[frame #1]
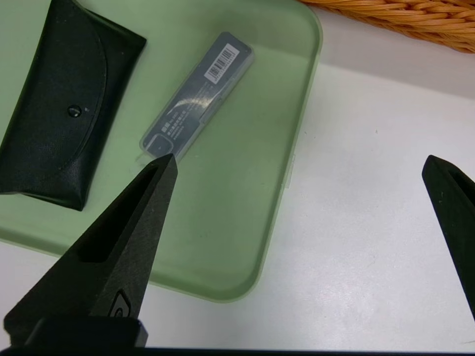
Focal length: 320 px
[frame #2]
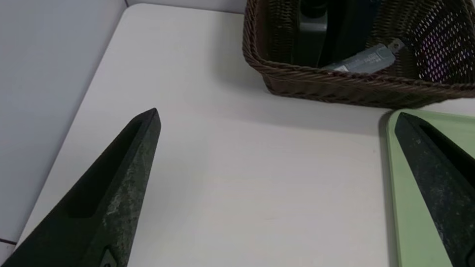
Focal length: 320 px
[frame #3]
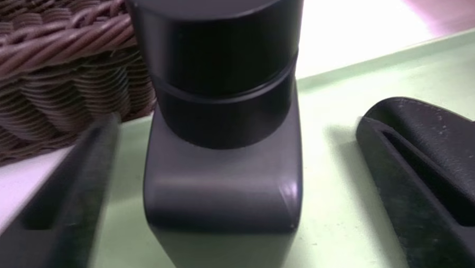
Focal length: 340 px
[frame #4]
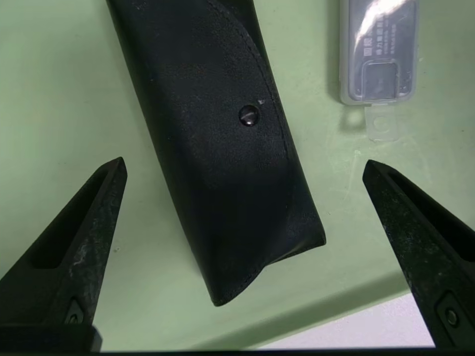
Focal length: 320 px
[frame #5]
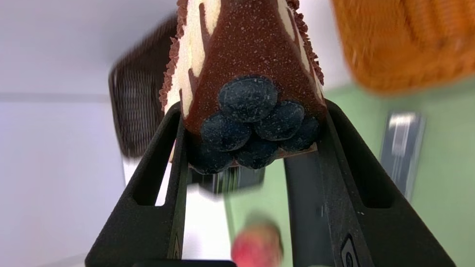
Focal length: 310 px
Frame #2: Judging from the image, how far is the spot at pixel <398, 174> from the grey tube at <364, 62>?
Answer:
~16.1 centimeters
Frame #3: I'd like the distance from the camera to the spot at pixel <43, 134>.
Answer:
~17.2 centimeters
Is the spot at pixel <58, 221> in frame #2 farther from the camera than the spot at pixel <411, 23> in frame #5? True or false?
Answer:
false
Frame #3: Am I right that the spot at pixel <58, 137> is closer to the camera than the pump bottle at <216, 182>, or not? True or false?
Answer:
false
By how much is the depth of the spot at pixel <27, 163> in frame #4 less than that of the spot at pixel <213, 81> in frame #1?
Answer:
8.2 centimeters
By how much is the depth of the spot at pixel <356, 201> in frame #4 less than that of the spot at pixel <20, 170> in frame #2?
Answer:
17.2 centimeters
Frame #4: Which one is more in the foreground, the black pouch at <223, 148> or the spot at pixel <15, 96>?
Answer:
the black pouch at <223, 148>
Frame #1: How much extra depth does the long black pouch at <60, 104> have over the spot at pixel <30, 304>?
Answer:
~20.9 centimeters
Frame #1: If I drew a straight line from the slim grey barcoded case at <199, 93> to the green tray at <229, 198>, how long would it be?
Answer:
~9.3 centimeters
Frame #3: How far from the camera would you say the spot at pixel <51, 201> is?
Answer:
~8.1 centimeters
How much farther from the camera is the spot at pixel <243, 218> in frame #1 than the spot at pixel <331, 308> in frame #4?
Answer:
9.0 centimeters
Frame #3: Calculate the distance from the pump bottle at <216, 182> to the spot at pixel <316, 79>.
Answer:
~16.8 centimeters
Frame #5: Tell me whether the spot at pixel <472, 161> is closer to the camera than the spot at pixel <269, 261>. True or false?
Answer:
true
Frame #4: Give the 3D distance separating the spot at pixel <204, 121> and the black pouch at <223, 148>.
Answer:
~1.6 centimeters
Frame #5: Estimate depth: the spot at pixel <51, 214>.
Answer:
~72.9 centimeters
